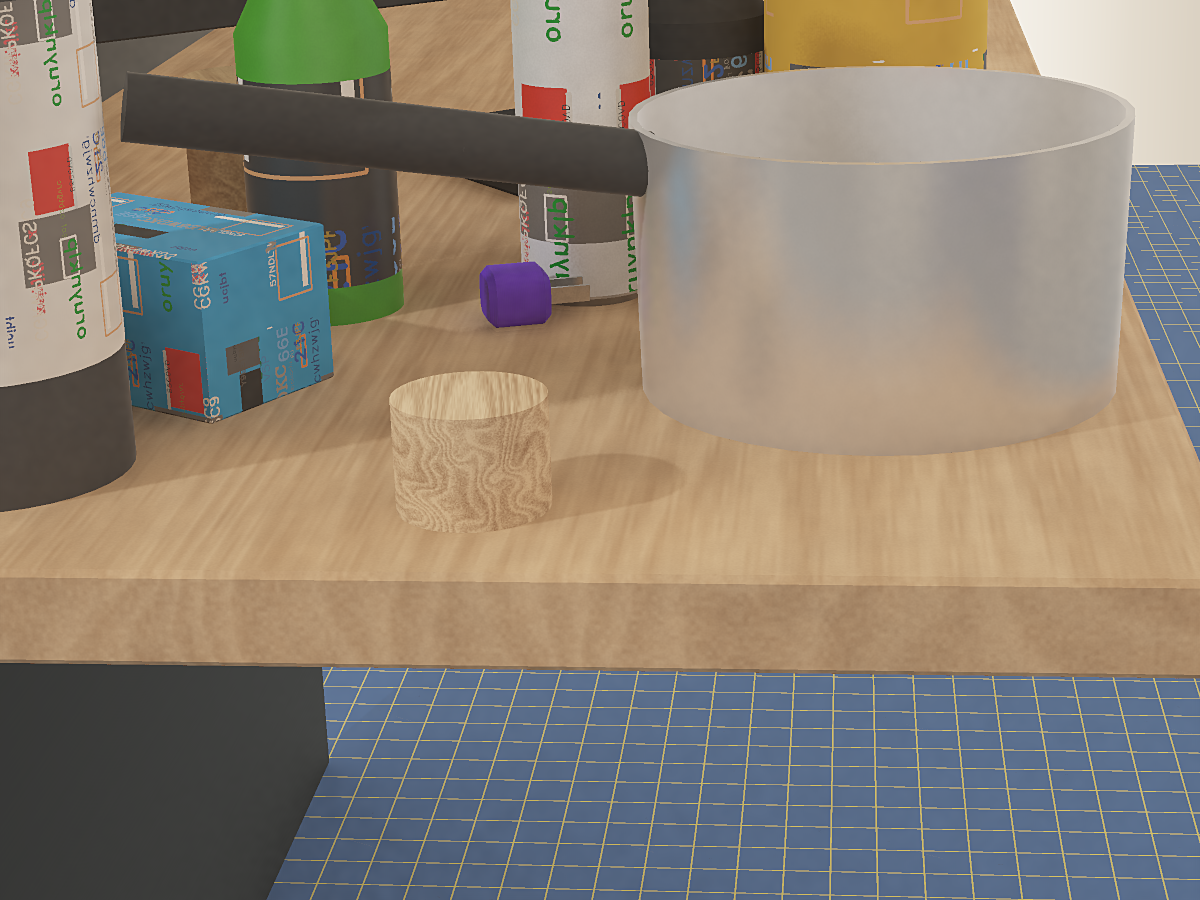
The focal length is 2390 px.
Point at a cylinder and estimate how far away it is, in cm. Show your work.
Pixel: (471, 451)
Edges: (393, 457), (549, 447)
Size in the image = √((549 - 393)² + (457 - 447)²) = 156 px
Physical size ≈ 4.7 cm
Distance from the camera = focal length × physical size / size in the image = 2390 × 4.7 / 156 = 72.0 cm
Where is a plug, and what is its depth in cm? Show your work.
Pixel: (525, 293)
Edges: (480, 297), (589, 287)
Size in the image = √((589 - 480)² + (297 - 287)²) = 109 px
Physical size ≈ 4.2 cm
Distance from the camera = focal length × physical size / size in the image = 2390 × 4.2 / 109 = 92.1 cm
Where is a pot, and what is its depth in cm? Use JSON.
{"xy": [797, 249], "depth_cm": 74.5}
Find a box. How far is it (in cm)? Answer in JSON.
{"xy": [219, 306], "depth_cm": 80.6}
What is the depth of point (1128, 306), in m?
0.916
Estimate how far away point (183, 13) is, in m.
1.067
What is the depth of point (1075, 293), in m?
0.765
